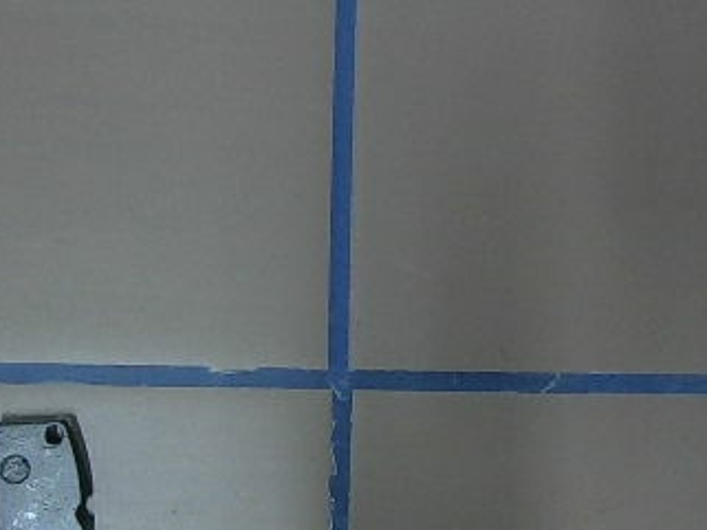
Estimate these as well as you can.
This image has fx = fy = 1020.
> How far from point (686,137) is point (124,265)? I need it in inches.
11.1
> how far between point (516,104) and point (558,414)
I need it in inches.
6.0
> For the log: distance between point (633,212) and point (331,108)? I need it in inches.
6.2
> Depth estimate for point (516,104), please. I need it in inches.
19.9
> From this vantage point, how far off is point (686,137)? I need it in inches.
20.1
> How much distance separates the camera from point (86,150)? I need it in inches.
19.4
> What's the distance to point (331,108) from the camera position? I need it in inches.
19.7
